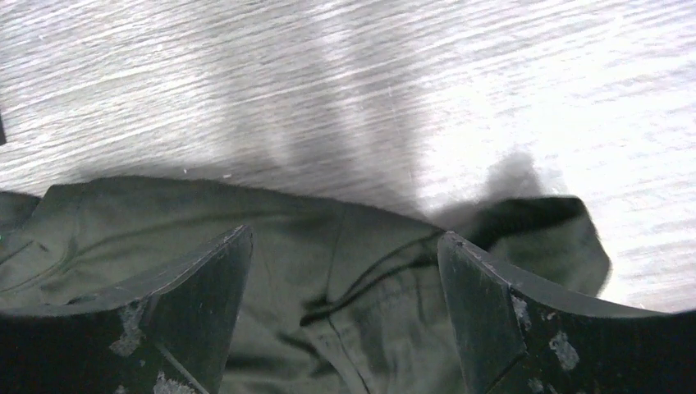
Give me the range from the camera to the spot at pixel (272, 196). 18.1cm
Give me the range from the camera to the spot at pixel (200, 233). 18.4cm
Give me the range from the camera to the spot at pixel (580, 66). 15.2cm
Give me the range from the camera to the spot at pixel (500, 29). 14.8cm
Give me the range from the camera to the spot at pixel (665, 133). 16.1cm
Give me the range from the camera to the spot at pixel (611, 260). 18.7cm
